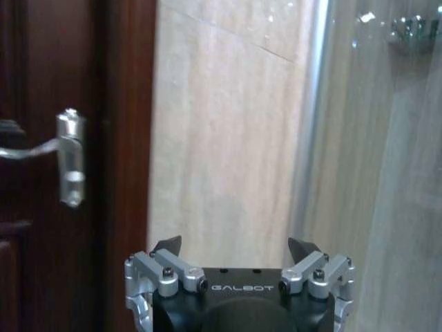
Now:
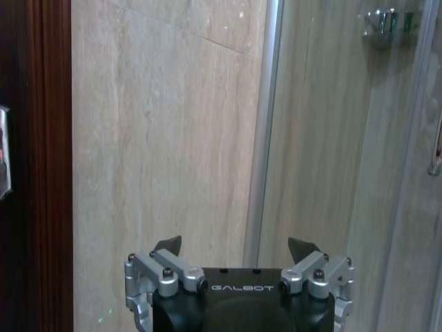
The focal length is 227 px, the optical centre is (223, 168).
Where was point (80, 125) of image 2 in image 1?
[156, 134]
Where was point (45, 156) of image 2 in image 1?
[128, 166]
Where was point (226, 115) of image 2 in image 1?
[276, 122]
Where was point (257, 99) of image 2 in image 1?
[301, 106]
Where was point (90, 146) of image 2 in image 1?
[163, 155]
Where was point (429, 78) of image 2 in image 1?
out of view
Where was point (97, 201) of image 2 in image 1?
[166, 209]
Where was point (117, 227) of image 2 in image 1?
[182, 234]
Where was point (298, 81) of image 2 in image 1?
[346, 91]
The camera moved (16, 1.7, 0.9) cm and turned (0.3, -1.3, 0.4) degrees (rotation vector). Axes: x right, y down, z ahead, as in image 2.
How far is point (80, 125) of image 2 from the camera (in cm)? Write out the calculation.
Match in image 1: (156, 134)
Lens distortion: small, but non-square pixels can throw off triangulation
Estimated depth ≈ 45.1 cm
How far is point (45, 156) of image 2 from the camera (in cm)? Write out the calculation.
Match in image 1: (128, 166)
Lens distortion: small
With the camera's turn undone = (128, 166) rotated by (-0.3, 1.3, -0.4) degrees = (134, 168)
Shift in x = 134 - 45 = 89 px
Pixels from centre = 134 - 223 = -89 px
Depth = (focal length * move right - pixels from centre * move ahead) / shift = (227 * 16 - (-89) * 0.9) / 89 = (3632 - (-80.1)) / 89 = 3712.1 / 89 = 41.7 cm
